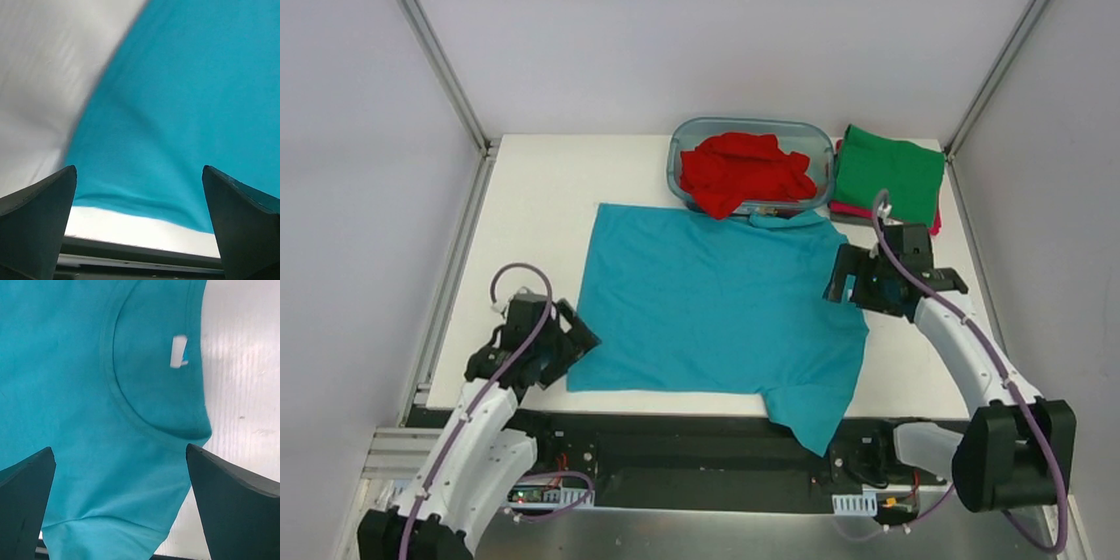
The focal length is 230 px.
1. Does reaching the collar near x=110, y=379 mean moving the hand left or right?
Left.
2. What's the depth of the collar near x=110, y=379 in this frame? Answer in inches.
9.2in.
